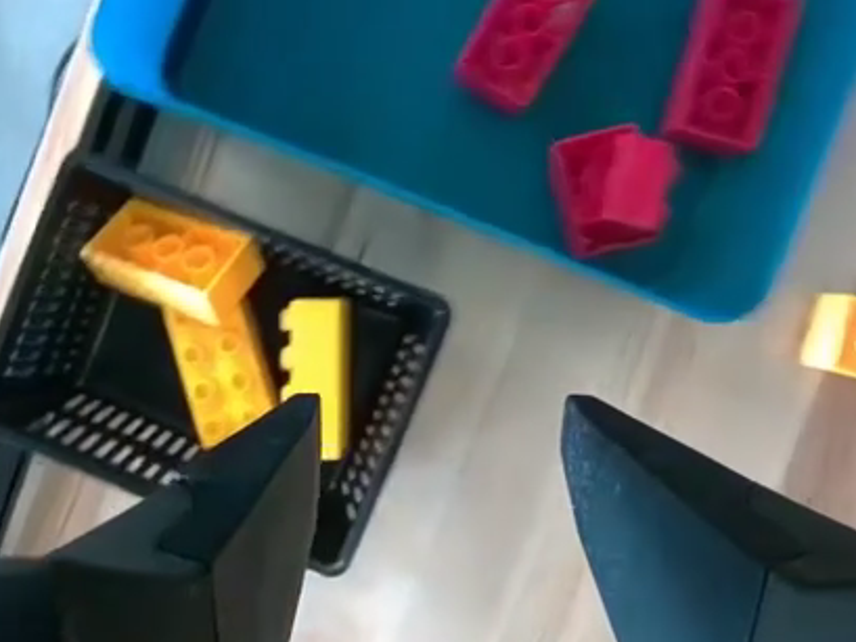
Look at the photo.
Because of the yellow block at x=181, y=262, which side of the frame is the risky lane, left or right?
a. left
b. right
Answer: a
Which side edge, left or right, could the black basket at x=78, y=398 reach only after the longer sideways trip?
a. right
b. left
Answer: a
